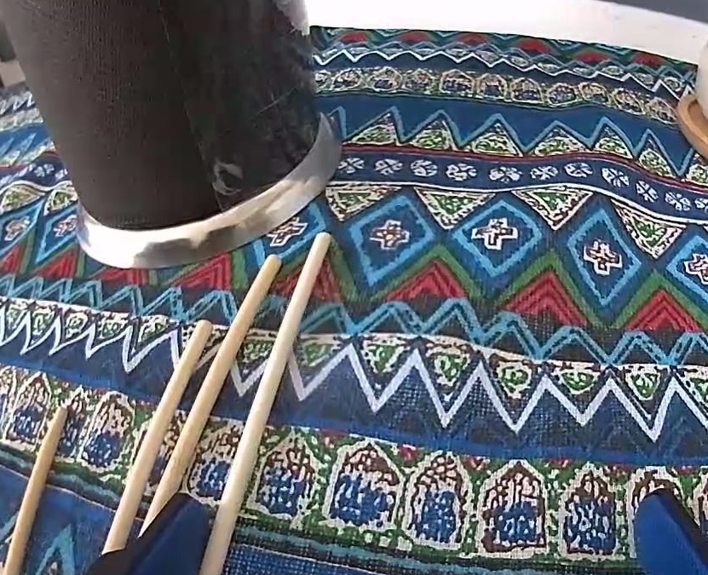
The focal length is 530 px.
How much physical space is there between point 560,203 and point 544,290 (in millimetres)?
43

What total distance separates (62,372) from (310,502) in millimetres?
95

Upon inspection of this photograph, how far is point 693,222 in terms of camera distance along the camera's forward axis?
6.55 inches

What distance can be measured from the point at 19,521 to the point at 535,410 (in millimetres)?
146

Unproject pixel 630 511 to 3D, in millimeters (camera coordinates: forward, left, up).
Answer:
(102, -64, -51)

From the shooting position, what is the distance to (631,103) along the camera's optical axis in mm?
228

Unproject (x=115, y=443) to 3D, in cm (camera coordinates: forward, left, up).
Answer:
(13.1, 6.7, -4.1)

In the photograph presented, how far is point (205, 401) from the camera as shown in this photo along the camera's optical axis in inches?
5.26

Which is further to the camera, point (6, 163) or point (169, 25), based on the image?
point (6, 163)

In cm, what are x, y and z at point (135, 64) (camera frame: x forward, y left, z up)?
(13.3, 6.4, 6.6)

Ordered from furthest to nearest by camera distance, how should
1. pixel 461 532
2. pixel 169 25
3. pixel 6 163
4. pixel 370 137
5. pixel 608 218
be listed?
pixel 6 163 > pixel 370 137 > pixel 608 218 > pixel 169 25 > pixel 461 532

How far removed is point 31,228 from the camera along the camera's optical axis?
211mm

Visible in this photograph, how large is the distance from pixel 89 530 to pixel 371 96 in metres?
0.216

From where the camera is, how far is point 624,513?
0.333 ft

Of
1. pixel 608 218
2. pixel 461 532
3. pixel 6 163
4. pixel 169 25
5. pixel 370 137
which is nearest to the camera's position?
pixel 461 532

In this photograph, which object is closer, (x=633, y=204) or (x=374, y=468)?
(x=374, y=468)

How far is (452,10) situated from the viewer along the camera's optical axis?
371 mm

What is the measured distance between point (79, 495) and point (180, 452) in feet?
0.112

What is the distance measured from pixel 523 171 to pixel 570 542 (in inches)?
5.44

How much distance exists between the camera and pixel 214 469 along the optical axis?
12.3cm

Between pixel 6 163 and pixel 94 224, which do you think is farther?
pixel 6 163

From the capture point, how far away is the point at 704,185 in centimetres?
18.3

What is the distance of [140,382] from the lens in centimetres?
14.4
